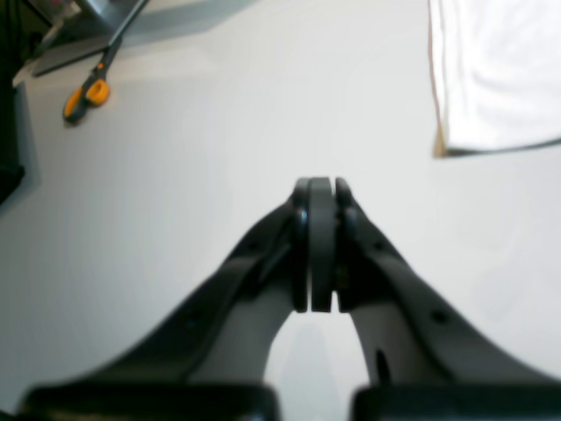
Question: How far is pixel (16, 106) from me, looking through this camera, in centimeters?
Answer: It's about 73.0 cm away.

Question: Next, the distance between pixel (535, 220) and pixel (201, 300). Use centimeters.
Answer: About 18.4 cm.

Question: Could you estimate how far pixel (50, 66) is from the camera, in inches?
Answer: About 29.0 in.

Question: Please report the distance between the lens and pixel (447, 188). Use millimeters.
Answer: 193 mm from the camera.

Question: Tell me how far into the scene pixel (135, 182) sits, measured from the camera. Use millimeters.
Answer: Pixel (135, 182) sits about 374 mm away.

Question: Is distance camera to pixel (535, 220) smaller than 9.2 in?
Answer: Yep

